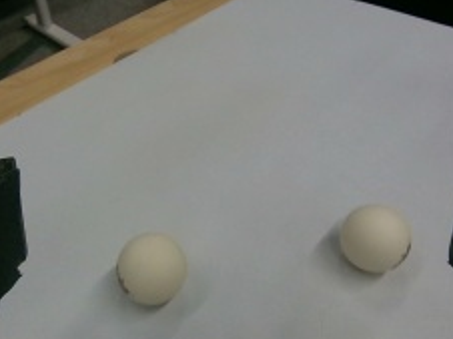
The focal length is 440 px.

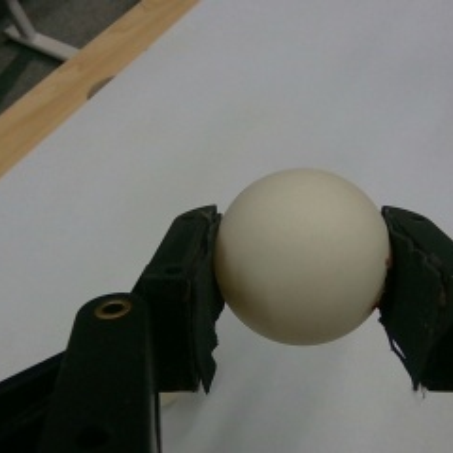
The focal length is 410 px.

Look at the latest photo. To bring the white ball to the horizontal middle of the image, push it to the left.
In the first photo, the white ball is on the left.
